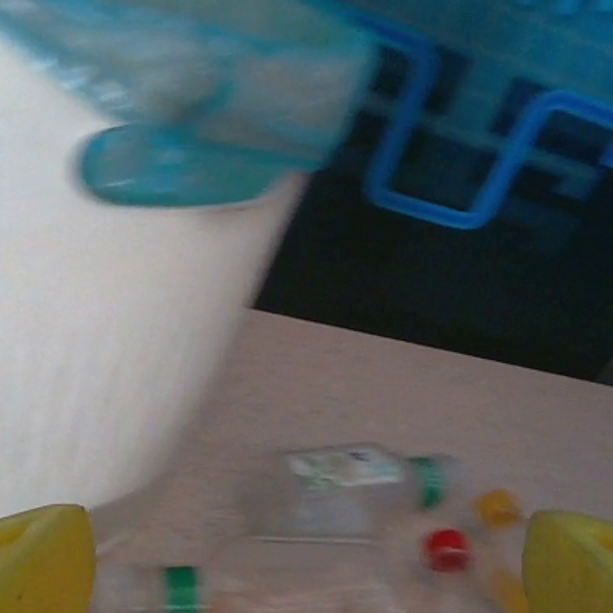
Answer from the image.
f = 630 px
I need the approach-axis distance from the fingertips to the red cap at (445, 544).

Roughly 23 cm.

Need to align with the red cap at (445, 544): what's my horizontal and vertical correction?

Shift 9 cm to the right and 25 cm down.

